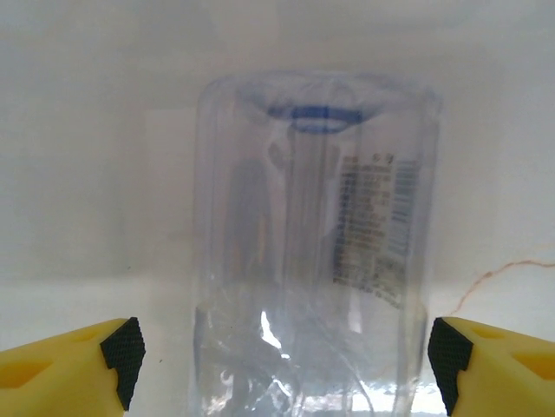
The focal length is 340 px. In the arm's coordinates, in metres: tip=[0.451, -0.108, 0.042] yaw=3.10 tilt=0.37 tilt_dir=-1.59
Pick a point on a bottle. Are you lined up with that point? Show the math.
Bottle: pixel (315, 173)
Spot straight below the gripper: (284, 308)
Error right in the image ≈ 0.010 m
Error up in the image ≈ 0.043 m
Image right, in the arm's axes = (cos(yaw), sin(yaw)) = (cos(3.10), sin(3.10)) = (-0.999, 0.042)
Image up, in the arm's axes = (-sin(yaw), cos(yaw)) = (-0.042, -0.999)
Move = error right × image right + error up × image up = 0.010 × (-0.999, 0.042) + 0.043 × (-0.042, -0.999) = (-0.012, -0.043) m
Goal = tip + move = (0.451, -0.108) + (-0.012, -0.043) = (0.439, -0.151) m
Length of the move = √((-0.012)² + (-0.043)²) = 0.045 m
Lined up (within 0.02 m)? 0.045 ≥ 0.02, so no
